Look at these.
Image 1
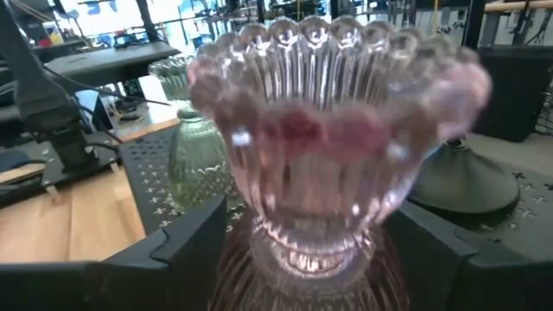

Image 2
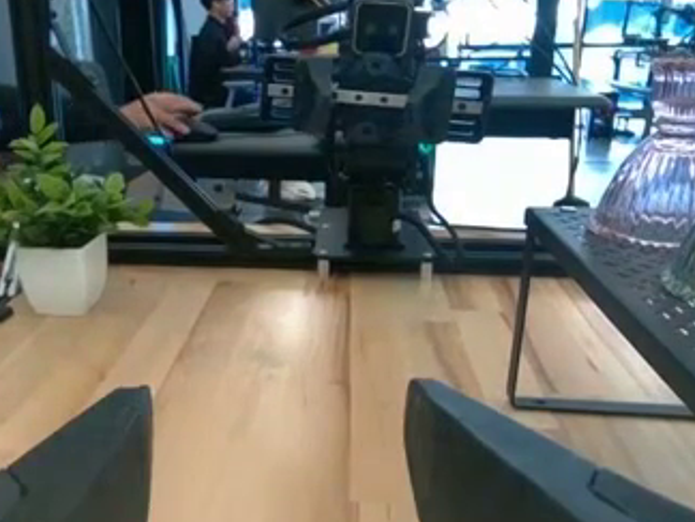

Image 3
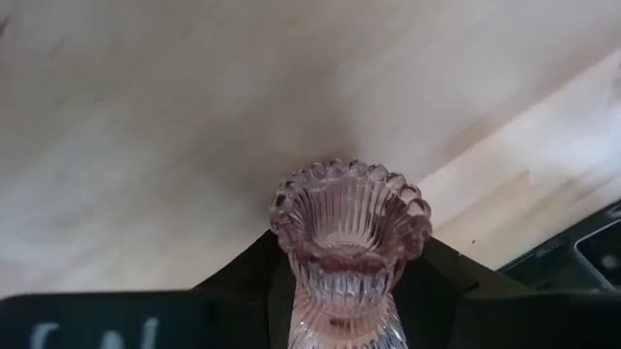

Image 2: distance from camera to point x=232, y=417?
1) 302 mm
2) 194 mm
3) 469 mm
3
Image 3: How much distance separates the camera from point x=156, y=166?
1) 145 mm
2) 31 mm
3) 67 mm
3
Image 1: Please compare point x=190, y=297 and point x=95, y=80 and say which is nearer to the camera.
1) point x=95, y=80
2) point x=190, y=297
2
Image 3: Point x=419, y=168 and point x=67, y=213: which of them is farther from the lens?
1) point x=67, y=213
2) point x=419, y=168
2
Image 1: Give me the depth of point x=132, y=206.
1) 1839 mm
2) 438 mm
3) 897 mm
2
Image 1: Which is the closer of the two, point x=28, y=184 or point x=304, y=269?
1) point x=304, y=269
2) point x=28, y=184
1
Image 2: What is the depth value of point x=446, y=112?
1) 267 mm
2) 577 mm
2
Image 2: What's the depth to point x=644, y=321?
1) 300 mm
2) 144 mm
1
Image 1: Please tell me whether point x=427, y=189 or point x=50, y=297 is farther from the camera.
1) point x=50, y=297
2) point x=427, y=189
2
